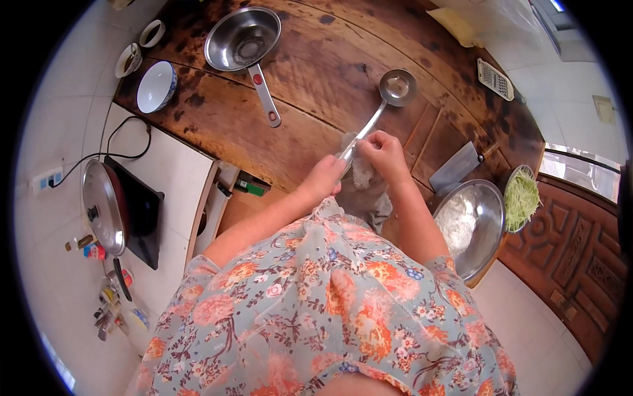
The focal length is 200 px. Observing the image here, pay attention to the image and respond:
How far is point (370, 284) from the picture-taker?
15.6 centimetres

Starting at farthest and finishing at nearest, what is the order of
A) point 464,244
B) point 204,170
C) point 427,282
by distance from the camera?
point 464,244 > point 204,170 > point 427,282

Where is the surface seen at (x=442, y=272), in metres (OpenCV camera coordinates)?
(0.185, 0.097, 0.272)

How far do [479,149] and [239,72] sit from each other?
682 millimetres

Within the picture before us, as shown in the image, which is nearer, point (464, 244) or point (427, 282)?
point (427, 282)

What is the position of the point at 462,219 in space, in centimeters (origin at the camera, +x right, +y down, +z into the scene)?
(37.4, 2.2, 46.3)

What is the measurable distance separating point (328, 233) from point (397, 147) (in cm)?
22.4

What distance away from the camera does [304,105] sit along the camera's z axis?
41.4 centimetres

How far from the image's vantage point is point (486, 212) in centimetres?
46.7

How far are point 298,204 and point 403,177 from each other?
17.8cm

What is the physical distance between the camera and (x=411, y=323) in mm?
128

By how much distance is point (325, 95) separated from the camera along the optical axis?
408mm

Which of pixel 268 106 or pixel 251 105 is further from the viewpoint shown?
pixel 251 105

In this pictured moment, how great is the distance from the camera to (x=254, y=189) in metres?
1.02

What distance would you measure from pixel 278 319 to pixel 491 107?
73.7 centimetres

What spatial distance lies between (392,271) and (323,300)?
7.5cm

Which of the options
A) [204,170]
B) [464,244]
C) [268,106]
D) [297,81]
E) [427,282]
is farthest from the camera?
[464,244]

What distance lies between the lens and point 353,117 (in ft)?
1.40

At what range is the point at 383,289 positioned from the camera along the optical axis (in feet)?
0.50

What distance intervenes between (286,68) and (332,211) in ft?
1.23

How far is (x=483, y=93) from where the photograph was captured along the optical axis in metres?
0.39

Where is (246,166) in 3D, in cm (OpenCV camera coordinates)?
(-18.8, -10.6, 44.7)
